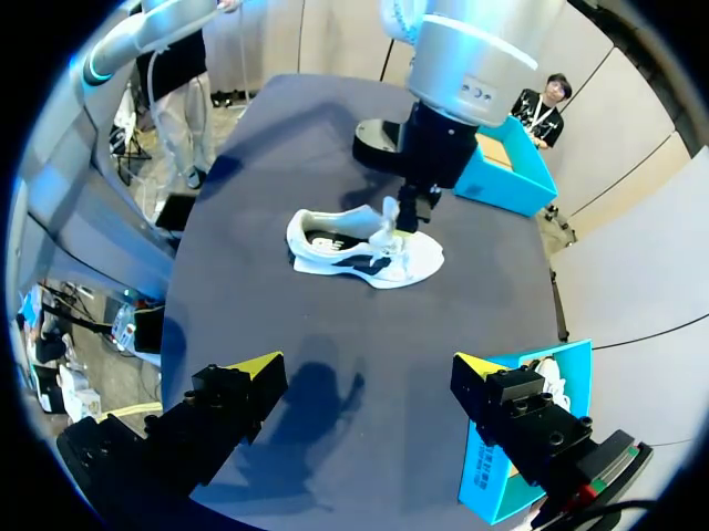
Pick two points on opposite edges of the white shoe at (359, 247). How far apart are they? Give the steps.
Real size ≈ 24.6 cm
Opposite edges: (295, 257), (429, 237)
Size in pixels = √((429 − 295)² + (257 − 237)²) = 135 px
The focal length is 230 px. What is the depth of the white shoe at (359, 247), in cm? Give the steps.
Distance from the camera = focal length × real size ÷ size in pixels = 230 × 24.6 ÷ 135 = 41.9 cm
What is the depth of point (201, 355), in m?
0.333
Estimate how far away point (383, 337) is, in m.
0.414
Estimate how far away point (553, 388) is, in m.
0.350
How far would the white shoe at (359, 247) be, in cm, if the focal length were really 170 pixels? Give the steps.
Distance from the camera = focal length × real size ÷ size in pixels = 170 × 24.6 ÷ 135 = 31.0 cm
